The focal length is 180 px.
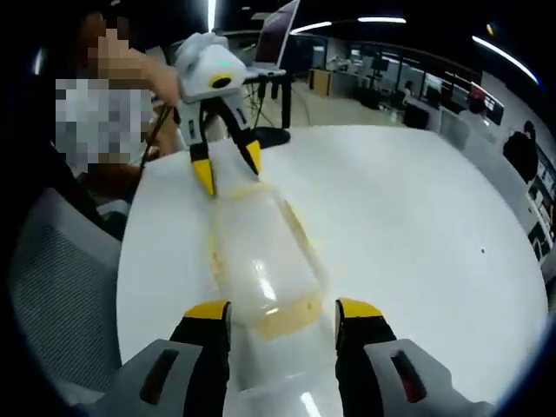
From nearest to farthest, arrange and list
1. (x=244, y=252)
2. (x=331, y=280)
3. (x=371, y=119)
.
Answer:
(x=331, y=280) < (x=244, y=252) < (x=371, y=119)

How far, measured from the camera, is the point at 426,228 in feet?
0.753

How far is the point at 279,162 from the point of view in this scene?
13.06 inches

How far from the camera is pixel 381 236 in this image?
0.221 m

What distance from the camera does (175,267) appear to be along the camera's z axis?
0.188 metres

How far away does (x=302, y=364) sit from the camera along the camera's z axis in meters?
0.125

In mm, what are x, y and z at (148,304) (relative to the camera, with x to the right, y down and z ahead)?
(-150, 103, 153)

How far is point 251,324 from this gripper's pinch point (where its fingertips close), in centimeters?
6.7

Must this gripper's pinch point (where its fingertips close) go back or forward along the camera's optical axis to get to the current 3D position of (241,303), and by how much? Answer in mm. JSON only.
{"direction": "forward", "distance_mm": 38}

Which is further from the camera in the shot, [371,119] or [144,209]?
[371,119]

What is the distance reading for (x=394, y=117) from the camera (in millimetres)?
3141

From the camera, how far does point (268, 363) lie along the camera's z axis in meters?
0.126

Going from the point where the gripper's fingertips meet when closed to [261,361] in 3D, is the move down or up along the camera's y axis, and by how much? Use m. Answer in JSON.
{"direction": "down", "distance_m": 0.079}

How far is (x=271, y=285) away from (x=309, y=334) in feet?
0.210

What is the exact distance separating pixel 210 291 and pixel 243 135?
7.83 inches

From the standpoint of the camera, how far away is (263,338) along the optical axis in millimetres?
143

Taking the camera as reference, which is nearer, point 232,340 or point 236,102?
point 232,340

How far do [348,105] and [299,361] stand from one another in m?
4.271

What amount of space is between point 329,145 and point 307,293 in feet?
1.083

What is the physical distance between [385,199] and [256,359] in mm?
289

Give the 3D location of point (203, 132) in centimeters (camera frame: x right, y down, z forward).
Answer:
(-9.8, -10.5, 20.7)

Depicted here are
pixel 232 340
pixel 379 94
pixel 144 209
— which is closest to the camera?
pixel 232 340

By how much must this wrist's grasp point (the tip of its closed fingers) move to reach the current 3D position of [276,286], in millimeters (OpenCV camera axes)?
(-15, 19, 52)

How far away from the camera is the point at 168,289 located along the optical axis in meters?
0.168

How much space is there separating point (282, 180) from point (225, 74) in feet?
0.608

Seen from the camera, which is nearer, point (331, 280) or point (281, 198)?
point (331, 280)

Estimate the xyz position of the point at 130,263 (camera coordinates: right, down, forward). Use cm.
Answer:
(-20.3, 6.7, 18.3)
